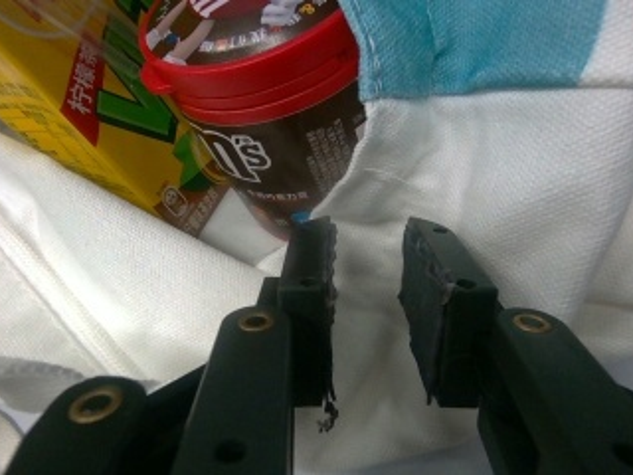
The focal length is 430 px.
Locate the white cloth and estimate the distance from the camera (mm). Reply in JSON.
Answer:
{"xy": [461, 167], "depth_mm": 95}

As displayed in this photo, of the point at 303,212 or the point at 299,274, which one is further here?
the point at 303,212

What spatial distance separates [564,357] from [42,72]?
0.131 meters

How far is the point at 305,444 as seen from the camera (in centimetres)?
9.4

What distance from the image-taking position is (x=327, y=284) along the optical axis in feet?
0.251

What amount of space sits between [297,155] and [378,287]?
0.126 ft

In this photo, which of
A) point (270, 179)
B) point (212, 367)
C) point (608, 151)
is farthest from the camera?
point (270, 179)

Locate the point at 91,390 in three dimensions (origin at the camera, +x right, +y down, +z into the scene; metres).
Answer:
(-0.031, 0.021, 0.059)

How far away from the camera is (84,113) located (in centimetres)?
12.0

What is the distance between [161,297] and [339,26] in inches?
2.77

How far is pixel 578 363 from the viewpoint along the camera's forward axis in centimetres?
6.0

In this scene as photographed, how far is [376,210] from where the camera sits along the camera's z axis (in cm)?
10.5

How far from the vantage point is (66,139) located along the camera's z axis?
12.6 cm

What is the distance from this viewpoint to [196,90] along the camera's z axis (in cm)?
9.6

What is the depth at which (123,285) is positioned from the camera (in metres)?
0.099

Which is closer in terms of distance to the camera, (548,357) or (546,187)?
(548,357)

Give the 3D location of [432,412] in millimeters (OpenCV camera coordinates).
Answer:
(25, 38, 93)
